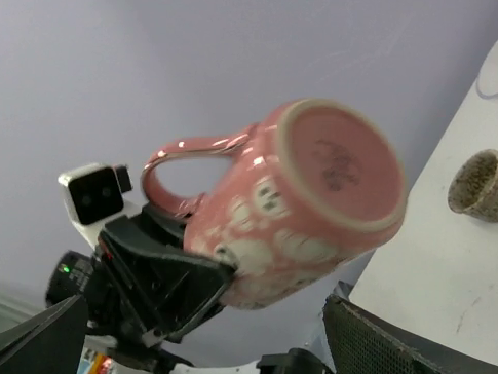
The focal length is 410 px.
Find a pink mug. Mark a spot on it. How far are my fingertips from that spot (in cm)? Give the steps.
Where the fingertips would meet: pixel (203, 295), depth ~ 14.9 cm
Pink mug: pixel (309, 196), depth ~ 17.3 cm
Ahead = object depth - fingertip depth = 17.3 - 14.9 = 2.4 cm
Right of the fingertips ~ 4.5 cm
Down from the fingertips ~ -3.9 cm
Total distance = sqrt(ahead**2 + right**2 + down**2) = sqrt(2.4**2 + 4.5**2 + (-3.9)**2) = 6.4 cm
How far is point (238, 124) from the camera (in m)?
0.658
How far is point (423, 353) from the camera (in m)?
0.087
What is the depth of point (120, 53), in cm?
63.5
